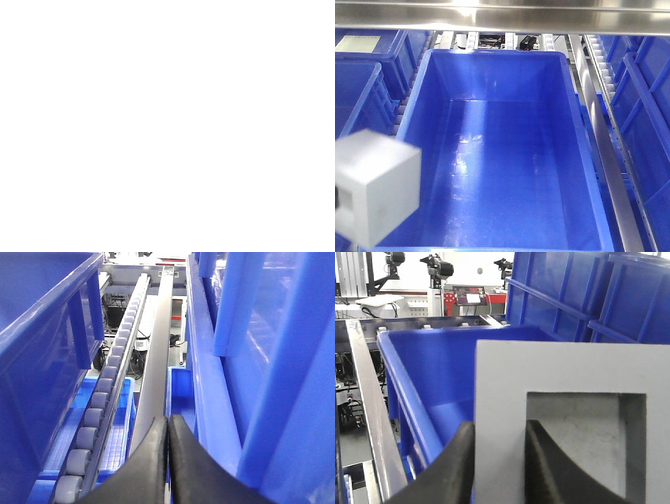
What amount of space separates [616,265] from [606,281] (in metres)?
0.064

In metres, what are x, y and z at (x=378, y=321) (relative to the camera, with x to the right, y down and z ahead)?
(-0.416, -0.188, 0.953)

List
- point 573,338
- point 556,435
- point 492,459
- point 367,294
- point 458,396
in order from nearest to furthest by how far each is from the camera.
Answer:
point 492,459 → point 556,435 → point 458,396 → point 573,338 → point 367,294

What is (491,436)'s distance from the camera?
106mm

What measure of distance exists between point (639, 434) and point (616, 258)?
0.629m

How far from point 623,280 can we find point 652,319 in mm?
114

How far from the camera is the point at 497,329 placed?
0.596m

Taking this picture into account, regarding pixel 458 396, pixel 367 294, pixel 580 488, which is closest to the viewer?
pixel 580 488

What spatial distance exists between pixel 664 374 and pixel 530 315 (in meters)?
0.914

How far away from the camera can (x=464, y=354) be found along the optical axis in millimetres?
577

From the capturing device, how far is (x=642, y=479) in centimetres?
11.9

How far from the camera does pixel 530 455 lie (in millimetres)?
103

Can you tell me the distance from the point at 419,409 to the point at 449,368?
261mm

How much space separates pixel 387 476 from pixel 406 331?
0.789 ft

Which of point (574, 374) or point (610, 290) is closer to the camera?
point (574, 374)

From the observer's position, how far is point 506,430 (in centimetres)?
10.6

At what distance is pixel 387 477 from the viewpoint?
1.355 ft

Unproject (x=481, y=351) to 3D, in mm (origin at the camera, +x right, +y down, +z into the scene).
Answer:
(-8, -10, 103)

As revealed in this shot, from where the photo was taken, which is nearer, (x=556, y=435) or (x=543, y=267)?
(x=556, y=435)

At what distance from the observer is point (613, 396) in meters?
0.123

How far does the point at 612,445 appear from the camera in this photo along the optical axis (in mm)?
127

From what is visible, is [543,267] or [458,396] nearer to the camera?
[458,396]

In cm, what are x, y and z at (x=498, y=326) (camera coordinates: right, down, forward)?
(-0.8, -10.9, 60.4)
